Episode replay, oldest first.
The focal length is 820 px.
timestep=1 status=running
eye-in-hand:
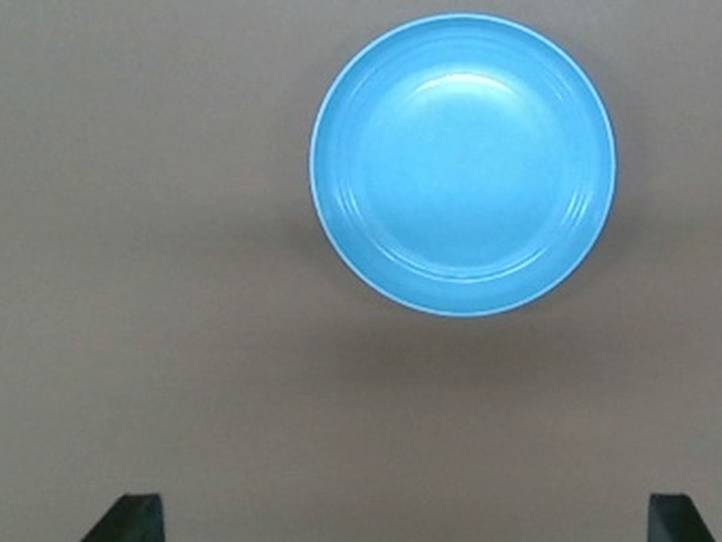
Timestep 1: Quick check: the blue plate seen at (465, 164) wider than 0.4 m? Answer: No.
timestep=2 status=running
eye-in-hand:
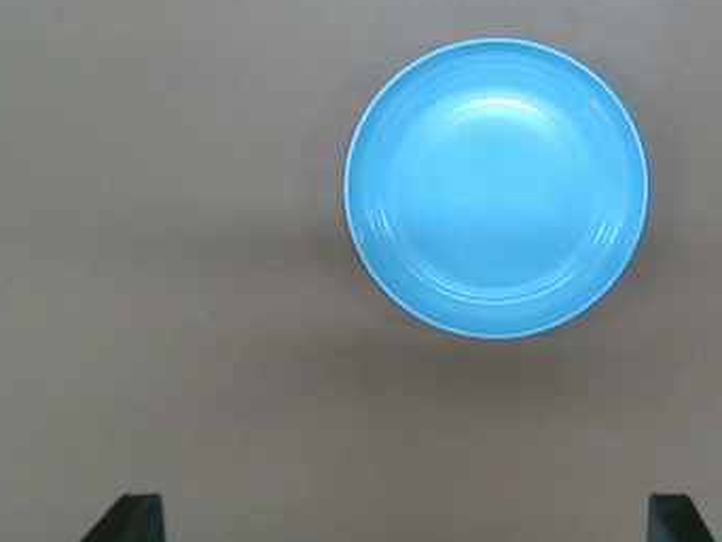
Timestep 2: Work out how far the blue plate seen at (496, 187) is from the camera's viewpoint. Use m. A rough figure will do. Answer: About 0.55 m.
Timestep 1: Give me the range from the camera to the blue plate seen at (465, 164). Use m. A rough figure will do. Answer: About 0.55 m.
